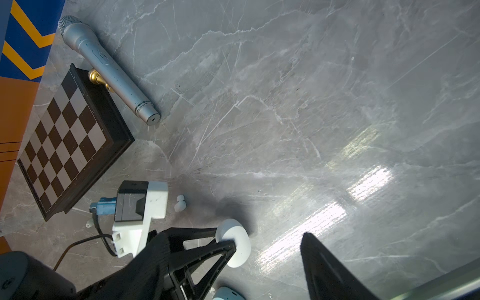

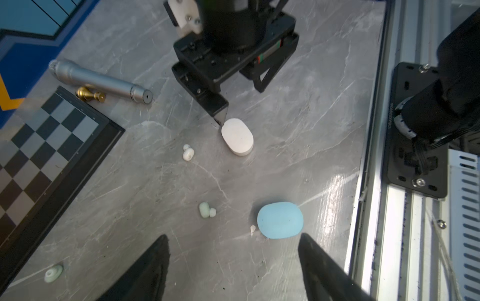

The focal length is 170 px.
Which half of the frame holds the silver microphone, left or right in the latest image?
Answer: left
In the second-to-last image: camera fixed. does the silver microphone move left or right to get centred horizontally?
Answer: right
